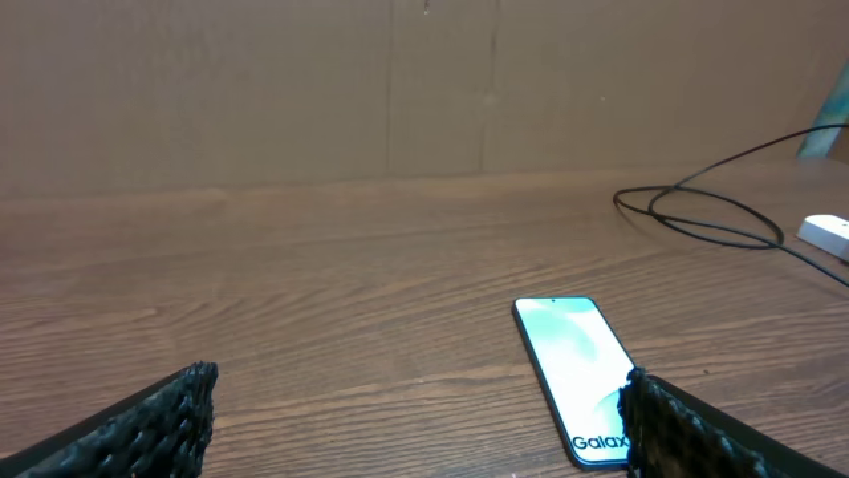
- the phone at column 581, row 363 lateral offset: 4.6 in right.
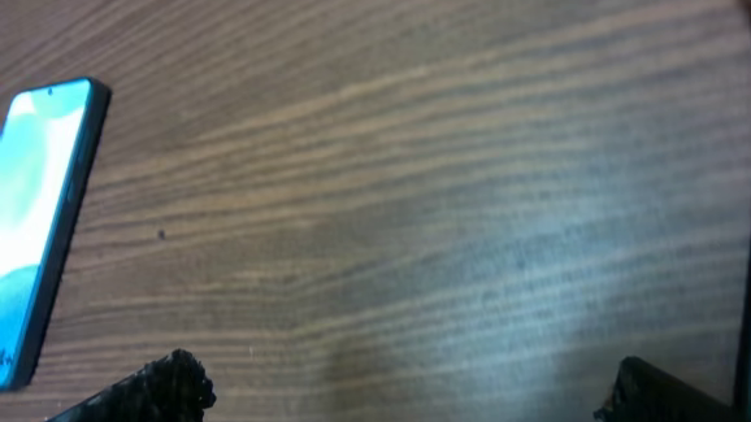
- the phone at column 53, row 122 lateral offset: 7.6 in left.
